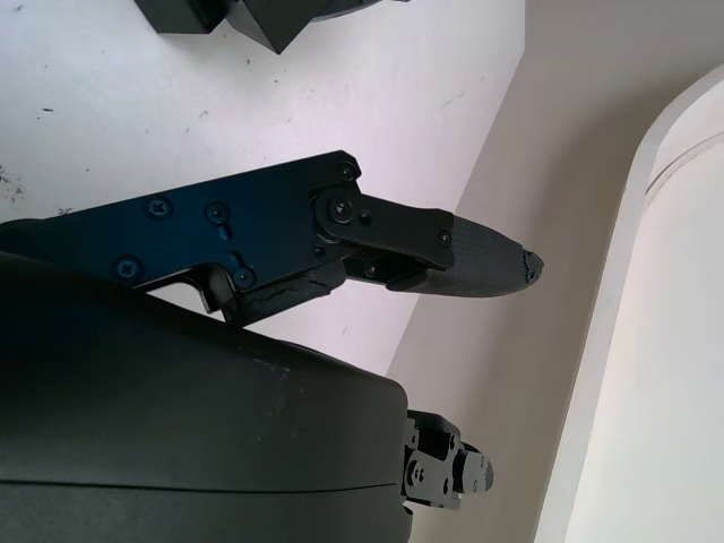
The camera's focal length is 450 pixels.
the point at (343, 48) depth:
37.2cm
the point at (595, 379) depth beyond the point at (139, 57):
53.2cm
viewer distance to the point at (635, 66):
112.0cm
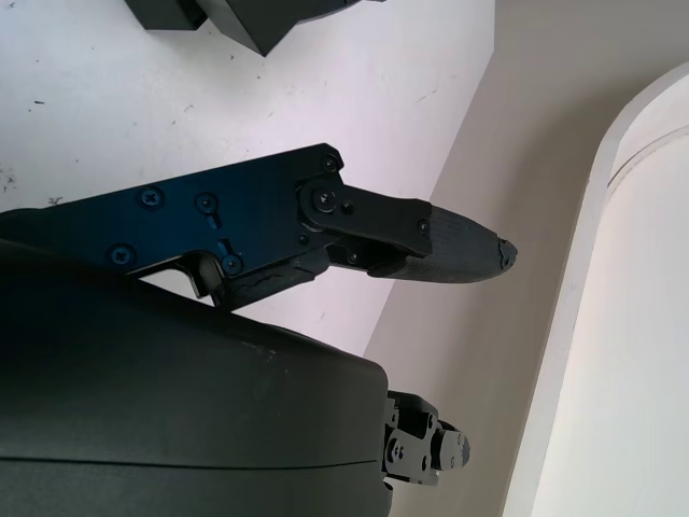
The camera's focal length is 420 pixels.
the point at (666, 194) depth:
103.3cm
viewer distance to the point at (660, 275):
94.4cm
